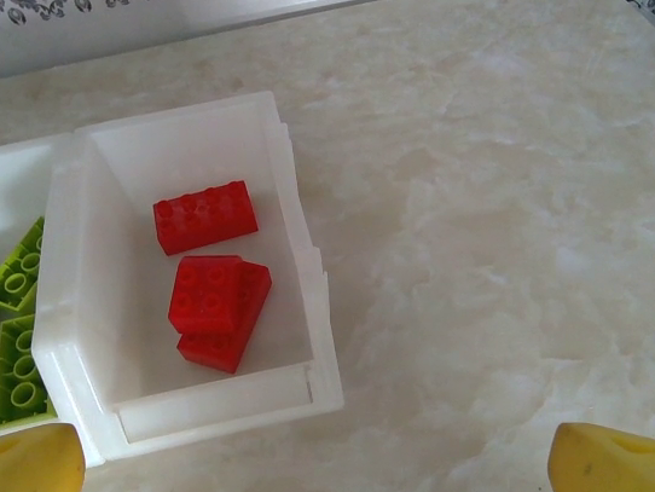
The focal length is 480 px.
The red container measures 130 millimetres across.
